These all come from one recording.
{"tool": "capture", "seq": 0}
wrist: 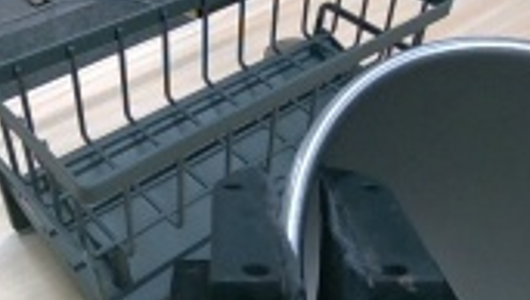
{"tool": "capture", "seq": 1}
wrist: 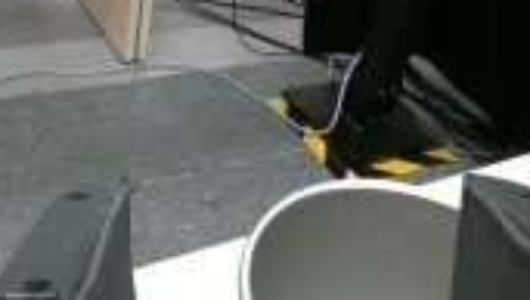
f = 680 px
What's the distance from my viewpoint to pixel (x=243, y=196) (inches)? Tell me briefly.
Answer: Looks like 54.1 inches.
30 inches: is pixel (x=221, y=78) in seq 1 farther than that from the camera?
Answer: yes
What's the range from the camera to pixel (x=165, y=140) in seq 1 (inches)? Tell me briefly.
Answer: About 57.9 inches.
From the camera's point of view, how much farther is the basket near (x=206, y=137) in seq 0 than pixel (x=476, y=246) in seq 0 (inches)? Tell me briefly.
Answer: by 3.6 inches
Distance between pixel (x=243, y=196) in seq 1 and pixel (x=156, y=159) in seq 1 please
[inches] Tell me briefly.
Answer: Close to 8.0 inches.
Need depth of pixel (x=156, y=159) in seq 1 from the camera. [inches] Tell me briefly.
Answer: Somewhere near 55.7 inches.
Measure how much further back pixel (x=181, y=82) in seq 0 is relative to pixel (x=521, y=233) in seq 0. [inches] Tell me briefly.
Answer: Around 11.3 inches, I think.
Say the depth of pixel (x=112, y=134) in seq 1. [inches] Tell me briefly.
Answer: Maybe 57.3 inches.
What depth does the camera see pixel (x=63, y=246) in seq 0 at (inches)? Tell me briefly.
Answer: 12.4 inches or so.
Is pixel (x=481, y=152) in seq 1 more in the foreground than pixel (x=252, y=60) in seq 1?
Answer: yes
